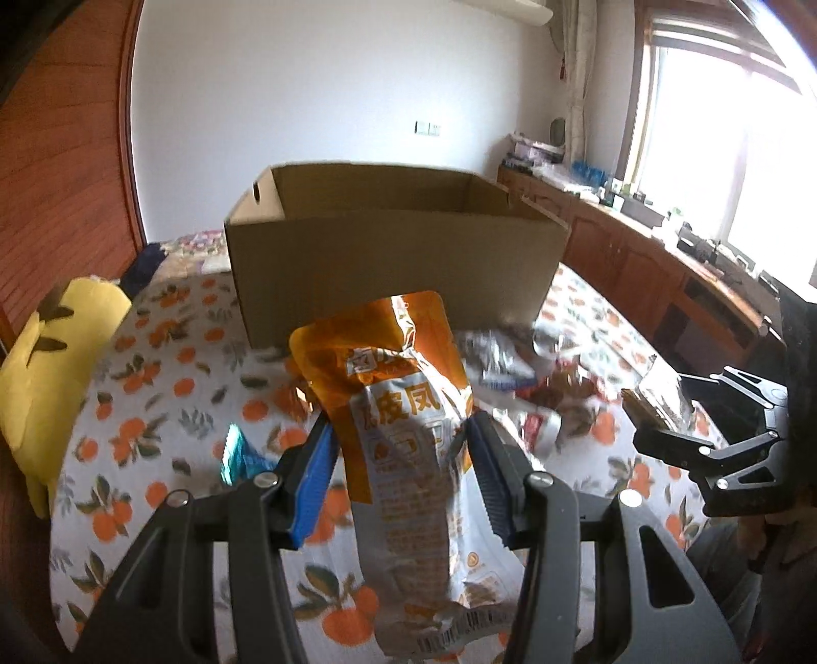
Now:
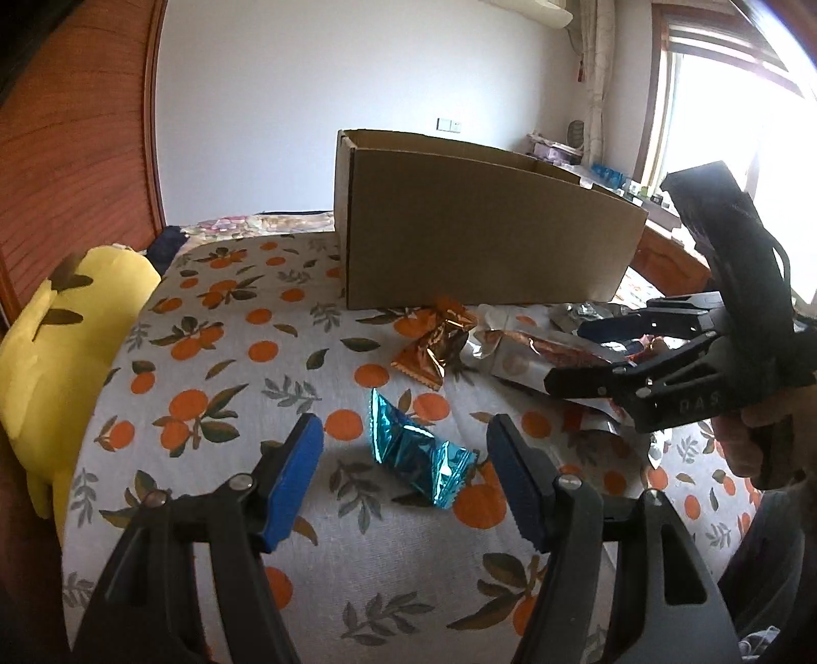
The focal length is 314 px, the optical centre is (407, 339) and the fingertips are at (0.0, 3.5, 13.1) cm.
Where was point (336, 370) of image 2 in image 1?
[231, 404]
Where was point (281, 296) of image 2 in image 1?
[206, 336]
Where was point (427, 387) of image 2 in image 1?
[294, 421]
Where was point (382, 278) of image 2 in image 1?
[272, 324]
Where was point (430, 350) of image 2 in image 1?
[300, 389]
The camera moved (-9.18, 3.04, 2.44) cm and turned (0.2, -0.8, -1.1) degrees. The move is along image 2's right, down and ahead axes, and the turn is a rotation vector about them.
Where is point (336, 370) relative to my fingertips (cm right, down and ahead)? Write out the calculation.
Match in image 1: (231, 404)
Lens distortion: too large to triangulate
Depth: about 19.2 cm
Right of the camera = (x - centre x) * depth / focal length = (336 - 407) * 19.2 / 314 = -4.3 cm
Down from the camera = (y - centre y) * depth / focal length = (370 - 339) * 19.2 / 314 = 1.9 cm
From the fingertips = (right, down, depth) - fingertips = (-4.3, 1.9, 19.2) - (0.0, 3.5, 13.1) = (-4.3, -1.6, 6.1) cm
Between the fingers? no
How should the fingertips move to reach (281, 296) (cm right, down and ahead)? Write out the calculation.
Match in image 1: (206, 336)
Lens distortion: too large to triangulate
Depth: about 24.5 cm
Right of the camera: about -10.4 cm
Down from the camera: about -3.5 cm
From the fingertips = (right, down, depth) - fingertips = (-10.4, -3.5, 24.5) - (0.0, 3.5, 13.1) = (-10.4, -7.0, 11.4) cm
Between the fingers? no
